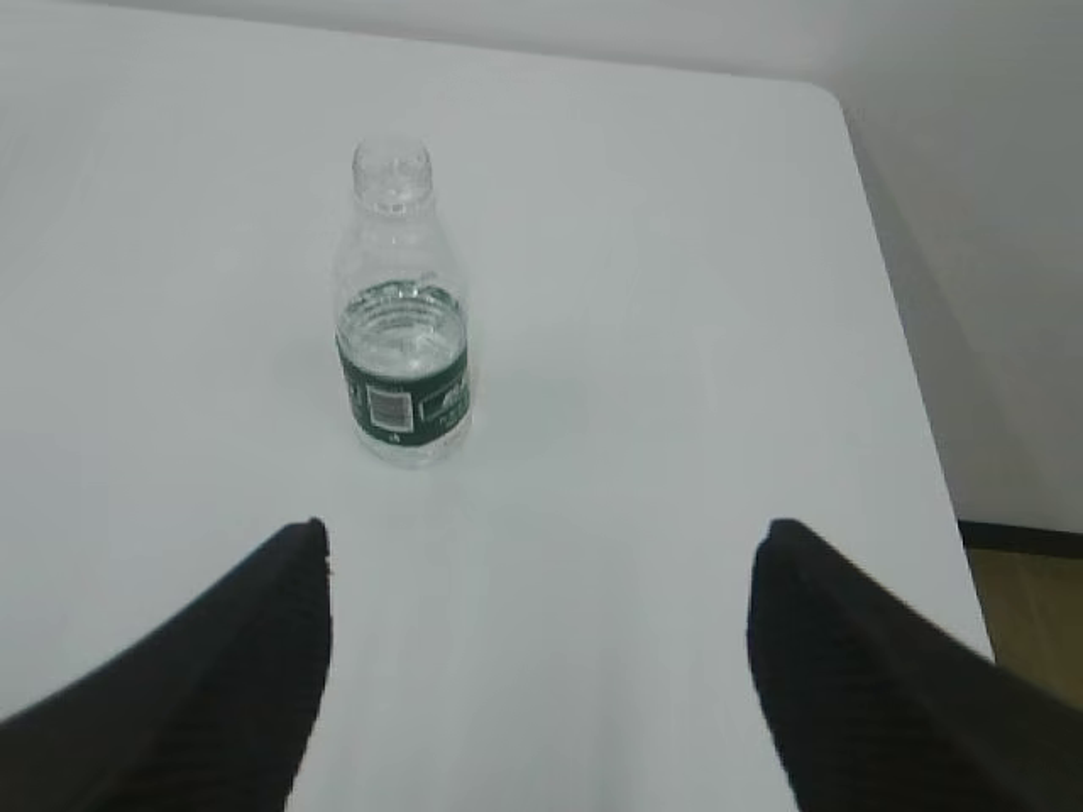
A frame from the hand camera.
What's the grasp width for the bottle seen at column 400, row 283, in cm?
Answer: 5.6
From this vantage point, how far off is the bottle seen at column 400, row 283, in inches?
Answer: 13.5
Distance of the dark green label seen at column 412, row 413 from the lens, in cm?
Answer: 38.4
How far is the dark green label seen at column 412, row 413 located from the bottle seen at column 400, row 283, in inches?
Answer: 2.7
